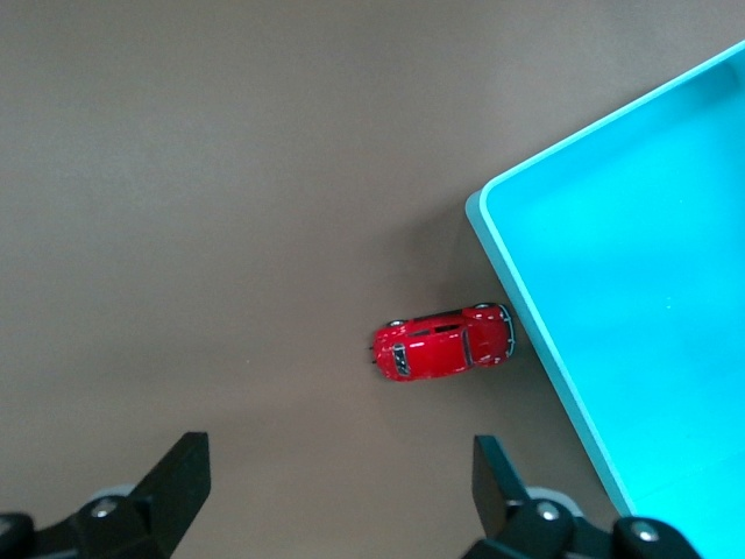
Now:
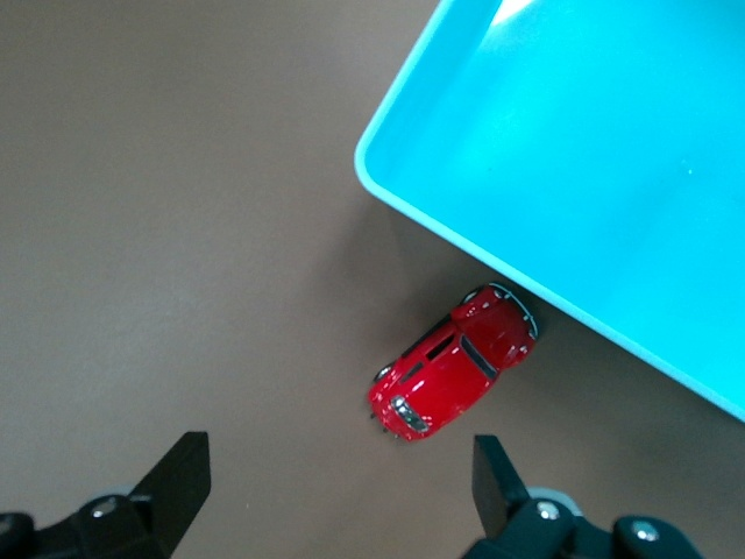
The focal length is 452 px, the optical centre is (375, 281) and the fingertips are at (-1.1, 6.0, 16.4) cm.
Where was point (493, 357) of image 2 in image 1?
[475, 353]
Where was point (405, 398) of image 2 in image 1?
[405, 348]
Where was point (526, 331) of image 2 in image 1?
[505, 349]
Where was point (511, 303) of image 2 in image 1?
[506, 325]
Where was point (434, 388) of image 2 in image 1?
[427, 352]
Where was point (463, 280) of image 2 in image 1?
[483, 291]
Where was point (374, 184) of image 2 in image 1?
[485, 208]
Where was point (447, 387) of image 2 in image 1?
[434, 356]
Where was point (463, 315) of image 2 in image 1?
[471, 315]
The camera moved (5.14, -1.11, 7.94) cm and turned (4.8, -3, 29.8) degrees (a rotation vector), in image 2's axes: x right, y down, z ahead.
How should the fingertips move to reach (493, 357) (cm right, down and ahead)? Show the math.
Match in image 1: (475, 353)
Lens distortion: small
Corrected for the turn = (475, 353) rotated by (-4.8, 3, -29.8) degrees = (534, 325)
Shift in x = 534 − 493 = 41 px
Pixels from centre = 534 − 375 = 159 px
Depth = (focal length × move right − pixels from centre × move ahead) / shift = (452 × 5.14 − 159 × 7.94) / 41 = (2323.28 − 1262.46) / 41 = 1060.82 / 41 = 25.9 cm
Right of the camera = (x − centre x) × depth / focal length = (493 − 375) × 25.9 / 452 = 6.8 cm
Down from the camera = (y − centre y) × depth / focal length = (357 − 281) × 25.9 / 452 = 4.4 cm
Offset = (right, down, depth) − fingertips = (6.8, 4.4, 25.9) − (-1.1, 6.0, 16.4) = (7.9, -1.6, 9.5) cm
If I closed now, would that point be between the fingertips? no
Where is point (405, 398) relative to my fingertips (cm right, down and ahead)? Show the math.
Match in image 1: (405, 348)
Lens distortion: small
Corrected for the turn = (405, 348) rotated by (-4.8, 3, -29.8) degrees = (468, 356)
Shift in x = 468 − 405 = 63 px
Pixels from centre = 468 − 375 = 93 px
Depth = (focal length × move right − pixels from centre × move ahead) / shift = (452 × 5.14 − 93 × 7.94) / 63 = (2323.28 − 738.42) / 63 = 1584.86 / 63 = 25.2 cm
Right of the camera = (x − centre x) × depth / focal length = (405 − 375) × 25.2 / 452 = 1.7 cm
Down from the camera = (y − centre y) × depth / focal length = (398 − 281) × 25.2 / 452 = 6.5 cm
Offset = (right, down, depth) − fingertips = (1.7, 6.5, 25.2) − (-1.1, 6.0, 16.4) = (2.8, 0.5, 8.8) cm
If I closed now, would that point be between the fingertips? no
